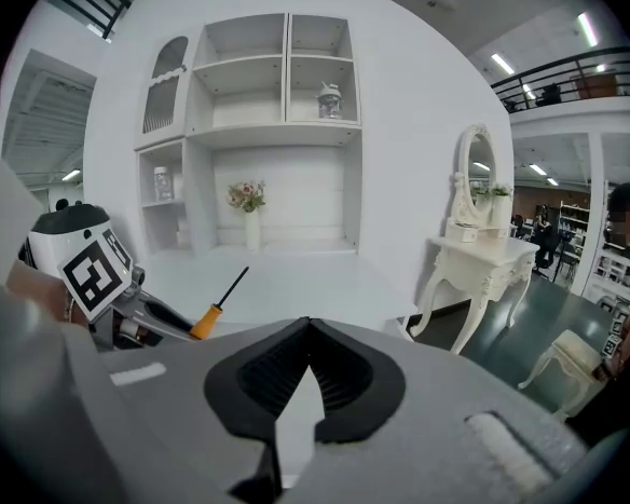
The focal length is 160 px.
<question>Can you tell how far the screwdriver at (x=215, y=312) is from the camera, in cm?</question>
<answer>The depth is 19.9 cm.</answer>
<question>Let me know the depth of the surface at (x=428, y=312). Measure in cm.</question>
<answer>Looks like 107.2 cm.</answer>
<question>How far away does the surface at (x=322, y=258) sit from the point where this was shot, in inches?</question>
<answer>It's about 24.7 in away.</answer>
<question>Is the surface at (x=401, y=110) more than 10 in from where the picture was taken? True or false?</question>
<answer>true</answer>
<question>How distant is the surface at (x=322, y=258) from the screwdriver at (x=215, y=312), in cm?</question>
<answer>I get 46.3 cm.</answer>
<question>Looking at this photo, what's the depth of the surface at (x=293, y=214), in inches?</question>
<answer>Looks like 31.4 in.</answer>
